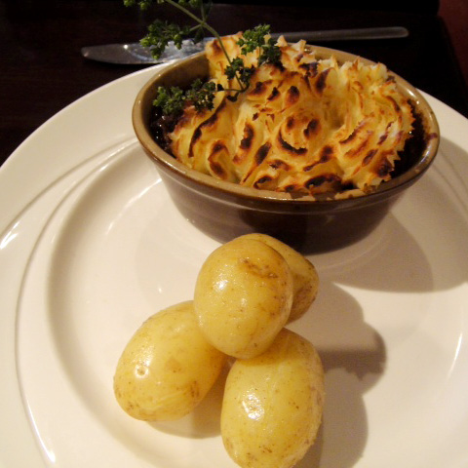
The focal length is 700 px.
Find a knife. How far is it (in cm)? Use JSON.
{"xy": [189, 47], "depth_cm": 50.2}
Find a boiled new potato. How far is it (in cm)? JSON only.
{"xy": [167, 367], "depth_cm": 28.7}
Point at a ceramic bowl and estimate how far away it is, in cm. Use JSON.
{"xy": [279, 208], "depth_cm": 32.4}
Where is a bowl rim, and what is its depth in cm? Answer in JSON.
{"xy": [275, 195], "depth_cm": 32.1}
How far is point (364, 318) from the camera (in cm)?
34.1
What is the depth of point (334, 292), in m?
0.352
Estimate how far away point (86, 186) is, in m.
0.394
